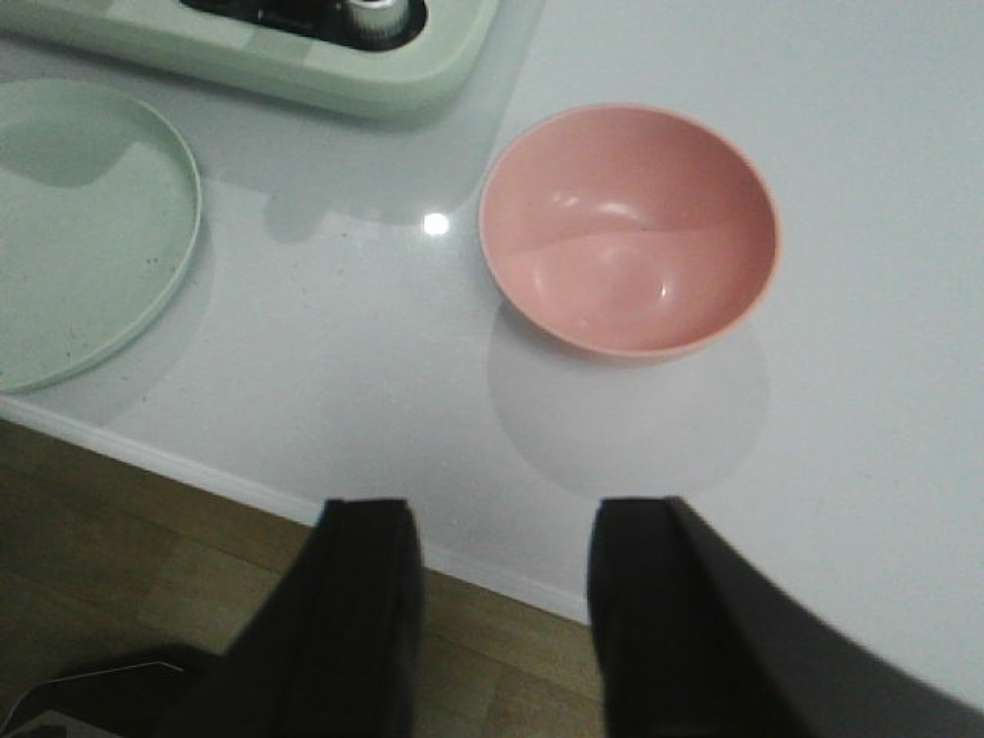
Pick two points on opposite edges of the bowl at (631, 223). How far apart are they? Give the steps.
True span ≈ 13.4 cm
Edges: (481, 224), (779, 235)
Apparent span = √((779 − 481)² + (235 − 224)²) = 298 px
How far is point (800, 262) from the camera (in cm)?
39.8
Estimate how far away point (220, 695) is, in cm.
7.5
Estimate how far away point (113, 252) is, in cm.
38.7
